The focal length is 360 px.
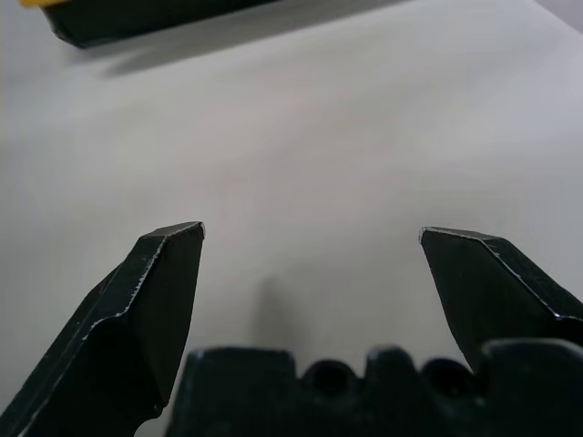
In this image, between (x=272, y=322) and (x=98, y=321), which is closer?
(x=98, y=321)

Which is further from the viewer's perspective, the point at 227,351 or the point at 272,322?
the point at 272,322

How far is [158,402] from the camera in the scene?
0.219ft

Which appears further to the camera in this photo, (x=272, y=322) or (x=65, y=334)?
(x=272, y=322)

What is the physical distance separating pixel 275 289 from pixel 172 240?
5.2cm

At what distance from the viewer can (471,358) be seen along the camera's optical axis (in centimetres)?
7.7

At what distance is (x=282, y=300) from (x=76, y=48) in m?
0.218

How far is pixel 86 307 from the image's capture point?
2.39 inches

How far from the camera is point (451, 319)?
87mm

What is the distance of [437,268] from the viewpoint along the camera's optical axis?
0.093 meters

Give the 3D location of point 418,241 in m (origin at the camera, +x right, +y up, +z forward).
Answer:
(0.041, -0.007, 0.114)

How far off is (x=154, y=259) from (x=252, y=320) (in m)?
0.056

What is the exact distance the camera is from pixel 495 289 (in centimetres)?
6.9

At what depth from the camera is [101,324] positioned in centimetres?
5.7

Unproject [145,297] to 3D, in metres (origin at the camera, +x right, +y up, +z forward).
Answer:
(-0.025, -0.014, 0.063)

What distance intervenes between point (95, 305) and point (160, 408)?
24mm

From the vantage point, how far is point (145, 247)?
0.072m

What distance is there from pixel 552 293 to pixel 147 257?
7.3 centimetres

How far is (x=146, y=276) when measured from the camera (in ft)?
0.211

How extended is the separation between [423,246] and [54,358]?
0.089 meters

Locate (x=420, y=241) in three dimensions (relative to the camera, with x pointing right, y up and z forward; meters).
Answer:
(0.038, -0.007, 0.104)
